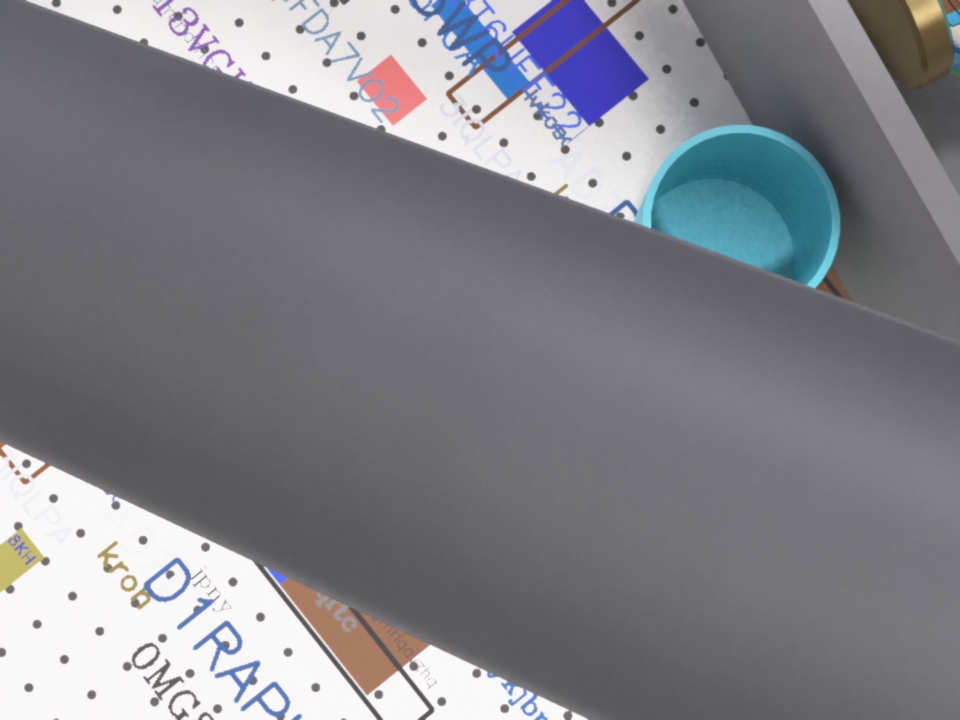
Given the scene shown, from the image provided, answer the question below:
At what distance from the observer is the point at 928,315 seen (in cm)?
75.5

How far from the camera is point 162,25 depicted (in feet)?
2.847

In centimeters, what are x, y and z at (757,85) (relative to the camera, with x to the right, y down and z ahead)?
(11.1, -10.9, 82.1)

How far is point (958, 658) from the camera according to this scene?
0.744 ft

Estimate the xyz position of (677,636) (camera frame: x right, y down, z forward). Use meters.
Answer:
(0.023, 0.033, 0.242)

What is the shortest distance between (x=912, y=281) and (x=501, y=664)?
20.30 inches

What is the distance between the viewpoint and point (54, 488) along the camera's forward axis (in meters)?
0.849

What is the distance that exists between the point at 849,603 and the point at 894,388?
0.027 metres

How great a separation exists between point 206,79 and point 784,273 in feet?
1.919

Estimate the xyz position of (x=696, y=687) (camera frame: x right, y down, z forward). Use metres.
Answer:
(0.026, 0.039, 0.244)

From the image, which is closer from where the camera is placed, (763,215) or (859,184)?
(859,184)

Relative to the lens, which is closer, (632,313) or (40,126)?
(632,313)

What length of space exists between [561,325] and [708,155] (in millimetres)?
562

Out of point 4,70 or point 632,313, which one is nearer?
point 632,313

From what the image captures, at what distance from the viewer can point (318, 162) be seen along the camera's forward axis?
274mm

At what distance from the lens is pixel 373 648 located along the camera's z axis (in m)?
0.842

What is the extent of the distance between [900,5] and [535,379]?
583 mm

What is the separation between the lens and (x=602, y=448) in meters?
0.245

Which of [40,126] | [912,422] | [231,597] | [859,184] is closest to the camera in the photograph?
[912,422]

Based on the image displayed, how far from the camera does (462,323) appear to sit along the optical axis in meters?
0.255

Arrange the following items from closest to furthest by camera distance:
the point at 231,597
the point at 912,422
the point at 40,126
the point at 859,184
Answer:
the point at 912,422, the point at 40,126, the point at 859,184, the point at 231,597

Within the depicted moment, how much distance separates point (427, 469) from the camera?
0.832ft

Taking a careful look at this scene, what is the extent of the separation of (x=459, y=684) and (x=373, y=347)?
0.599 m
